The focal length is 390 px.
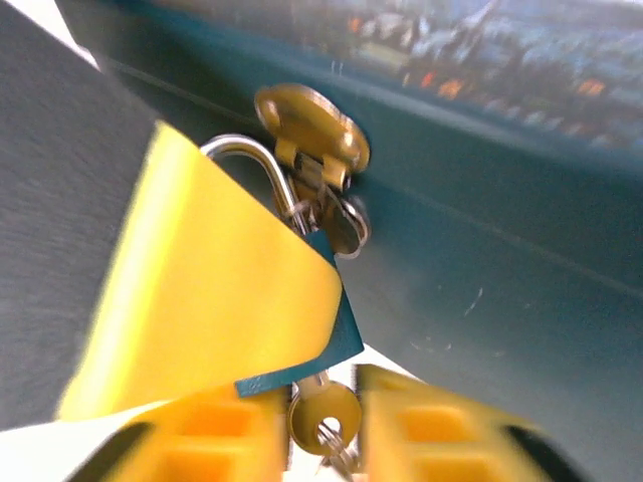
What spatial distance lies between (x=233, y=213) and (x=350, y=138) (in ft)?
0.11

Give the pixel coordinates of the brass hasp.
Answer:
[311, 126]

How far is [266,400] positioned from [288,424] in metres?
0.01

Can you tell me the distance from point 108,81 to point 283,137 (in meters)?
0.04

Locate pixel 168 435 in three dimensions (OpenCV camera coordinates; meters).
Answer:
(-0.023, 0.030, 0.061)

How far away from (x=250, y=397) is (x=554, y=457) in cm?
4.9

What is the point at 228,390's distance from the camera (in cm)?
7.5

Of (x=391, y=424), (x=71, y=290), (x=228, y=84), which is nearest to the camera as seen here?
(x=71, y=290)

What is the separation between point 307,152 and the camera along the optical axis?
8.6cm

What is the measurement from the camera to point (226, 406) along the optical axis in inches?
2.80

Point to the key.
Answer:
[324, 412]

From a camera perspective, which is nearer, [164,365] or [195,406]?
[164,365]

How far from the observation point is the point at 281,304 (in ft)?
0.20

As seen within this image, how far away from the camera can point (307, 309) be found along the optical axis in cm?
6.7

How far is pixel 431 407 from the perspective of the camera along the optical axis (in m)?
0.07

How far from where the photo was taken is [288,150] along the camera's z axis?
0.279 feet

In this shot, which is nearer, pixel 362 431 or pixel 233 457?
pixel 233 457

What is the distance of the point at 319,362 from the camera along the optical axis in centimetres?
7.3

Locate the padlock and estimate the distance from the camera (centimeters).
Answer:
(341,341), 7.5 centimeters

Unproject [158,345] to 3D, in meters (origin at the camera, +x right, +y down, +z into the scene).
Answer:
(-0.019, 0.013, 0.047)
